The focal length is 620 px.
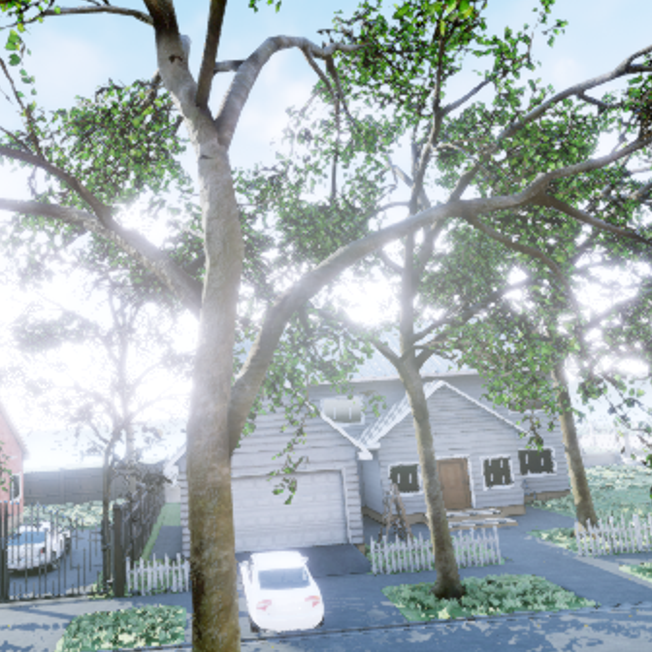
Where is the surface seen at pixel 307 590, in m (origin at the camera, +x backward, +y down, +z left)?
(-14.52, 6.19, 0.52)

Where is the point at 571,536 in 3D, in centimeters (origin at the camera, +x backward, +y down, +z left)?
(-2293, 732, -826)

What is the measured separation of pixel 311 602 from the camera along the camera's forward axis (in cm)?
1424

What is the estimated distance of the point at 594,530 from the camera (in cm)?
2083

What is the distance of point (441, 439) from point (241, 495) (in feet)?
33.6

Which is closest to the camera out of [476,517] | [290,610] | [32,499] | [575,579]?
[290,610]

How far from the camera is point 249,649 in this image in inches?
539

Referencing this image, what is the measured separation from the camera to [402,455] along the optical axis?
26930 mm

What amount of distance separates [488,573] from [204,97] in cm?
1661

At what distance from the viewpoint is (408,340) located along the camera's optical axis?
689 inches

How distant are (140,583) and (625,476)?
29.6 metres

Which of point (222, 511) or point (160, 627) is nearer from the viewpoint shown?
point (222, 511)

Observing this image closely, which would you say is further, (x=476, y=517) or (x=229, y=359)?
(x=476, y=517)

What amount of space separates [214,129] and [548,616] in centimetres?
1404

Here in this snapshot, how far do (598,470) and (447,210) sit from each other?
3864 cm

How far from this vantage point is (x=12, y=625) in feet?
50.0

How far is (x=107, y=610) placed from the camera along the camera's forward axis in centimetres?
1633

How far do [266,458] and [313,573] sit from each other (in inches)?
153

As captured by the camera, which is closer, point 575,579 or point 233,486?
point 575,579

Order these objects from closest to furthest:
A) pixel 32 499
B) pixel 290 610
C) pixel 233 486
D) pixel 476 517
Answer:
pixel 290 610, pixel 233 486, pixel 476 517, pixel 32 499

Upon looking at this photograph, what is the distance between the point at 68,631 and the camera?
14.8 m

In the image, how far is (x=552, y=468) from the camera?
3142cm

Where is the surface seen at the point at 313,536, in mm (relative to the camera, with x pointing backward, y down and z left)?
(-20896, 7076, 554)
